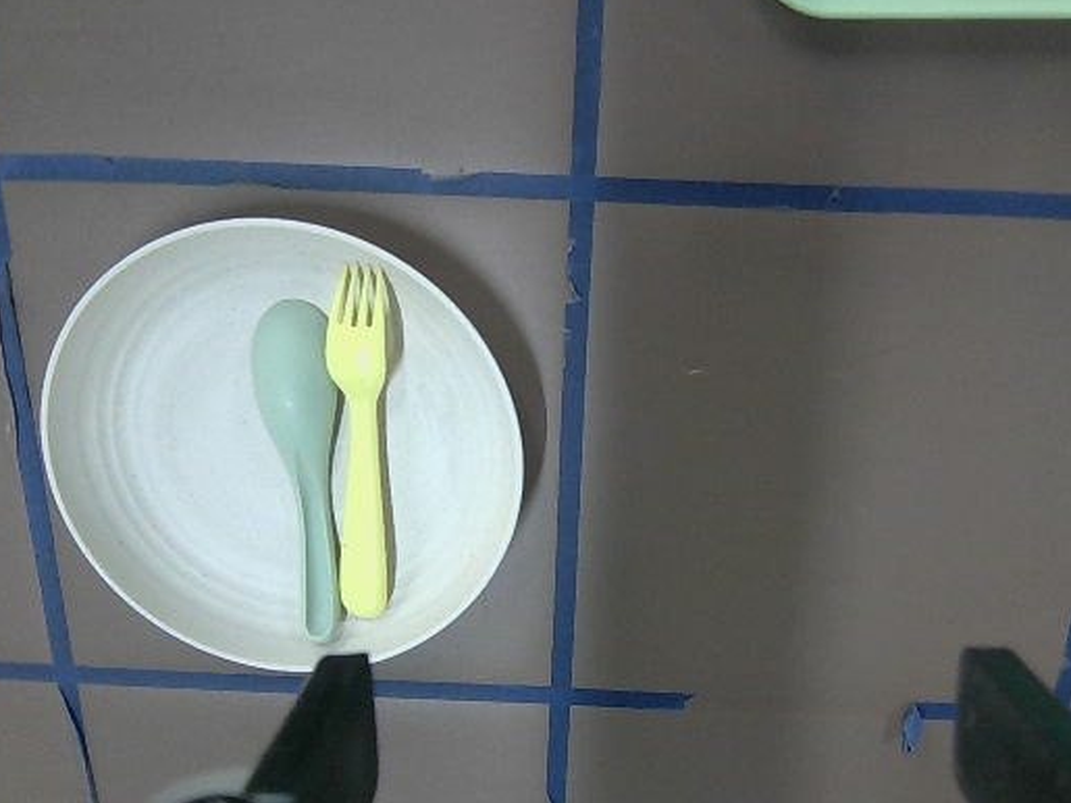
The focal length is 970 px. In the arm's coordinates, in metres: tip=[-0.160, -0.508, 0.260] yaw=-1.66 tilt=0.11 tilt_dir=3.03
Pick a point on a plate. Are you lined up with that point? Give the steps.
Plate: at (152, 506)
Going straight down, the gripper lands at: (634, 339)
Error right in the picture ≈ -0.211 m
Error up in the picture ≈ -0.071 m
Picture right, in the arm's axes = (cos(yaw), sin(yaw)) = (cos(-1.66), sin(-1.66)) = (-0.089, -0.996)
Picture up, in the arm's axes = (-sin(yaw), cos(yaw)) = (0.996, -0.089)
Move = error right * picture right + error up * picture up = -0.211 * (-0.089, -0.996) + (-0.071) * (0.996, -0.089) = (-0.052, 0.216) m
New position = tip + move = (-0.160, -0.508) + (-0.052, 0.216) = (-0.212, -0.292) m
Length of the move = sqrt((-0.052)^2 + 0.216^2) = 0.222 m
Lined up (within 0.02 m)? 0.222 >= 0.02, so no
